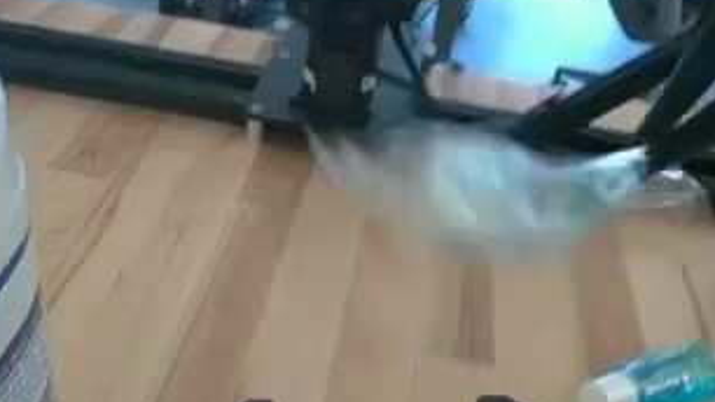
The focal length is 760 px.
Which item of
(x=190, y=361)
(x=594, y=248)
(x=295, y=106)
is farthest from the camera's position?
(x=295, y=106)

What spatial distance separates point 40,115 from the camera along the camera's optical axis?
0.57 meters

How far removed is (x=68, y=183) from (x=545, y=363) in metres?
0.33

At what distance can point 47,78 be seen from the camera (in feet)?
1.99

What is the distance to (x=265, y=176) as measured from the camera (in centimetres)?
54.4

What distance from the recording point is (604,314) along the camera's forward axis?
0.47 m

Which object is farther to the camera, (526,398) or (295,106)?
(295,106)

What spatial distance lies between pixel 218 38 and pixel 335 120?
212 mm

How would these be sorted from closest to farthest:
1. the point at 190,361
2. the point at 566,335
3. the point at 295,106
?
the point at 190,361 → the point at 566,335 → the point at 295,106

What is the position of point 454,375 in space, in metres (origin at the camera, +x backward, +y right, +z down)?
(-0.403, 0.052, 0.094)

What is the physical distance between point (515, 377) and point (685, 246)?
20.7 cm

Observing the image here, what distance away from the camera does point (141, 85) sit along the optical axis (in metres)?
0.60

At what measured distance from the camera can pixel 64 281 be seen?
419 millimetres

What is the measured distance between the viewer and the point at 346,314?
43.1 cm

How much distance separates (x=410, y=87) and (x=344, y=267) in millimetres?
202

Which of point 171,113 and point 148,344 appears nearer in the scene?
point 148,344

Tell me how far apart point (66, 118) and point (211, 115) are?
0.11 meters

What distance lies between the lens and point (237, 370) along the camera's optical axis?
383mm

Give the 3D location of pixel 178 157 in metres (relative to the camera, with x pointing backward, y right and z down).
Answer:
(-0.549, -0.130, -0.031)

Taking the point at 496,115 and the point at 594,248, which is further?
the point at 496,115

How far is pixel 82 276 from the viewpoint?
42.6 cm

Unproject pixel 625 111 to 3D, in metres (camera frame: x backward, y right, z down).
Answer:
(-0.691, 0.234, -0.077)

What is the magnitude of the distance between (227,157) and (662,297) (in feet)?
1.02
